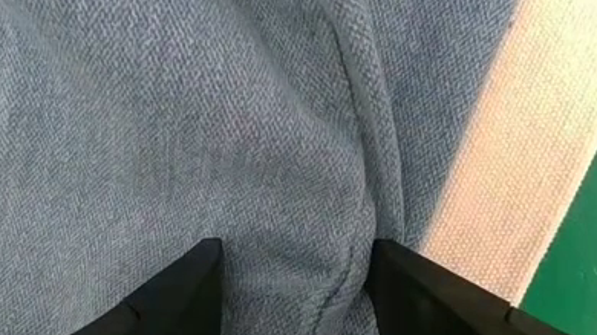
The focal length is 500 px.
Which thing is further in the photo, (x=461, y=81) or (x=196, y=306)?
(x=461, y=81)

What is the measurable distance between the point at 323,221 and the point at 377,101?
0.086ft

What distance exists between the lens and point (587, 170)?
0.117 meters

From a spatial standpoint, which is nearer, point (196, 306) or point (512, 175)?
point (196, 306)

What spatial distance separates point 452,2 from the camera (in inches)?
4.08

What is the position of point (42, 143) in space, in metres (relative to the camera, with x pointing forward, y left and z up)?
(0.104, 0.057, 0.005)

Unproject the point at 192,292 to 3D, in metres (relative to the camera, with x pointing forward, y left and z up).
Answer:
(0.075, 0.017, -0.019)

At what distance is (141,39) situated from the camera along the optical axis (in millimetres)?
98

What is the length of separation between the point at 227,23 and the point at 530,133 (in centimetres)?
6.9

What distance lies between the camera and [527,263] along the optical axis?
11.5 cm

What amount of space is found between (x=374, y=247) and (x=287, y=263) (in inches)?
0.71

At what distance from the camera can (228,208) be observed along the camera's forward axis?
10.5 centimetres

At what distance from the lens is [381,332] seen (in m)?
0.097

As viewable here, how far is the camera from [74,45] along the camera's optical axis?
10.0 cm

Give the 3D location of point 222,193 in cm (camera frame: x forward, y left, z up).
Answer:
(10.5, 1.6, -0.6)

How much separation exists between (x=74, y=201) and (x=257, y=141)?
0.145 ft

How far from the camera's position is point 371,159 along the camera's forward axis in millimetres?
104

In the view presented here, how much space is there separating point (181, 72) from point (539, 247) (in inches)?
3.38

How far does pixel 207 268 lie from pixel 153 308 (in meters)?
0.017

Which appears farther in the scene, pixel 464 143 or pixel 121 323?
pixel 464 143

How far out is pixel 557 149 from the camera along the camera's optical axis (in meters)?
0.114
